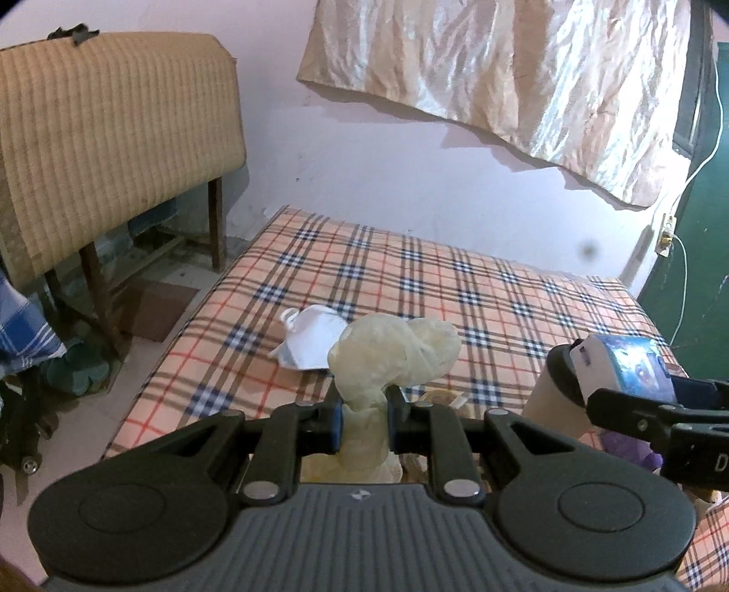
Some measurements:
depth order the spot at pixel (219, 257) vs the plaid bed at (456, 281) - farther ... the spot at pixel (219, 257)
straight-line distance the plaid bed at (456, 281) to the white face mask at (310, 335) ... 31.8 cm
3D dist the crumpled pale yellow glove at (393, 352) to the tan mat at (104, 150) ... 70.0 cm
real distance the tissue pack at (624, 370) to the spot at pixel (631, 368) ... 0.7 cm
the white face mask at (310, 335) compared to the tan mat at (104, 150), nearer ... the white face mask
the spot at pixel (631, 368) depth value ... 13.4 cm
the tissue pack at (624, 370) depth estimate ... 13.2 cm
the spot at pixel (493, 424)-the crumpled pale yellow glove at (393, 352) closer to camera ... the spot at pixel (493, 424)
